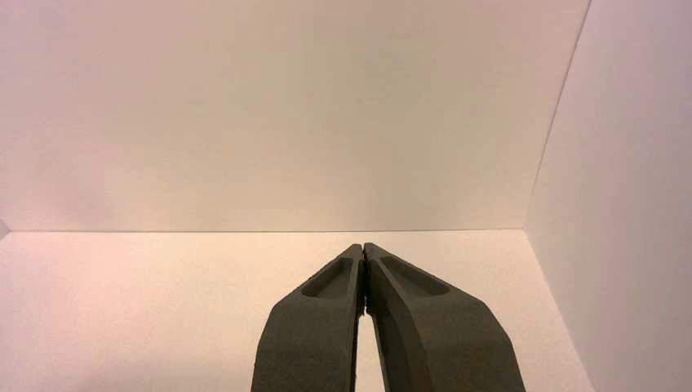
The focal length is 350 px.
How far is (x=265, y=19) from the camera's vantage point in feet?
1.626

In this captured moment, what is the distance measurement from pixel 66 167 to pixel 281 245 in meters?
0.458

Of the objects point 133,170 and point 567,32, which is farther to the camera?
point 133,170

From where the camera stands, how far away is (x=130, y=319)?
566 mm

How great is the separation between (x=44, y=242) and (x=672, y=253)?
106.7 centimetres

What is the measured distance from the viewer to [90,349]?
0.530 m

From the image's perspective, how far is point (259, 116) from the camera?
1.896 ft

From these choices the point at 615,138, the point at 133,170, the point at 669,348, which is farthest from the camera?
the point at 133,170

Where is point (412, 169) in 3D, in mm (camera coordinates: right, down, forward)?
(120, -47, 603)

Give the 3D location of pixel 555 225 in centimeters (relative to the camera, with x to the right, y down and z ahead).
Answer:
(33.8, 4.6, 54.9)

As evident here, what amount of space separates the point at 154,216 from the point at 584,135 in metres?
0.786

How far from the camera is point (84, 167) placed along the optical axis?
679 millimetres

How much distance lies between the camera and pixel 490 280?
0.567 m

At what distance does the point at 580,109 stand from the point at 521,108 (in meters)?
0.077

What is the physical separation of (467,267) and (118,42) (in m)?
0.671

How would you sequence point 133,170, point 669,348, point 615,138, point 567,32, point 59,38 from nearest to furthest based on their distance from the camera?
point 669,348 → point 615,138 → point 567,32 → point 59,38 → point 133,170

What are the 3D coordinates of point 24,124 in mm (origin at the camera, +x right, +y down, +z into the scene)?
(-591, -134, 639)

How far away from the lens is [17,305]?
0.615 m

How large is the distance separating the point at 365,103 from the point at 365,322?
338 millimetres

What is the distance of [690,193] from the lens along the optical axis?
0.335m

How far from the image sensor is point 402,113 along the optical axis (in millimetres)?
550

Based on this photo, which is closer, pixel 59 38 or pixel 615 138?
pixel 615 138

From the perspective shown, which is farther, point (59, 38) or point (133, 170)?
point (133, 170)
